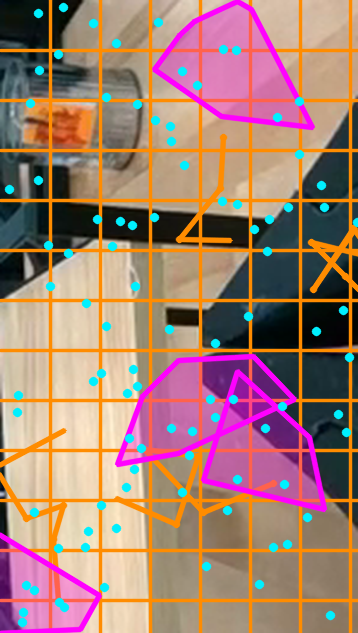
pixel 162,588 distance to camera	24.4 cm
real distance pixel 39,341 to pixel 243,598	22.6 cm
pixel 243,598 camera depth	47.1 cm
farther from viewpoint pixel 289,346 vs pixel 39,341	pixel 39,341
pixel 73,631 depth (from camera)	31.4 cm
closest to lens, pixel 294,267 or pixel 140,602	pixel 294,267
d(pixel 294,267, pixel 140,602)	19.9 cm
